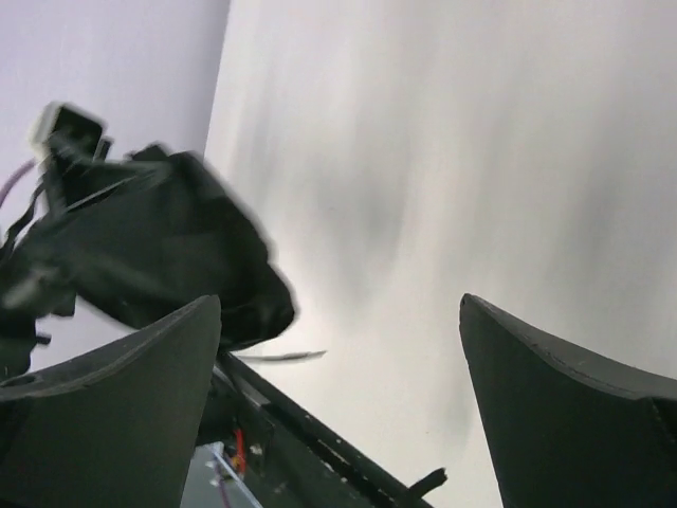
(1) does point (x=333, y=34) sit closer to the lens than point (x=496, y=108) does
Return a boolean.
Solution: false
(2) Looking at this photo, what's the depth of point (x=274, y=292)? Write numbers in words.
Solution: twenty-seven centimetres
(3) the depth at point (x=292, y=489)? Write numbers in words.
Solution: fifty centimetres
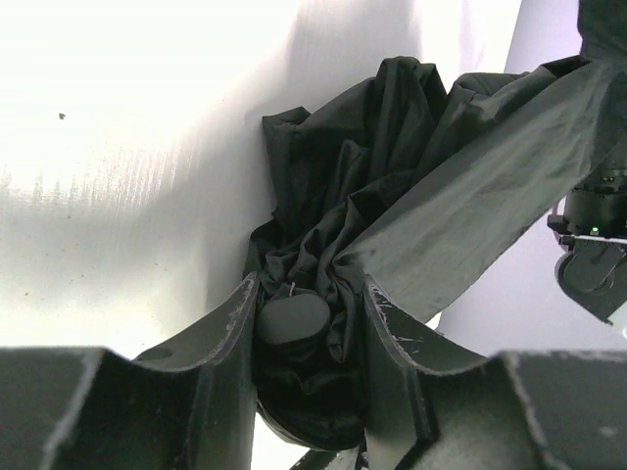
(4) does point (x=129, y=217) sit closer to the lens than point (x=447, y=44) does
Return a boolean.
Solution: true
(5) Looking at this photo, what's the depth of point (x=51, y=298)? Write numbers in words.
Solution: eleven centimetres
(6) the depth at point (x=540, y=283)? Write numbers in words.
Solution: sixty-nine centimetres
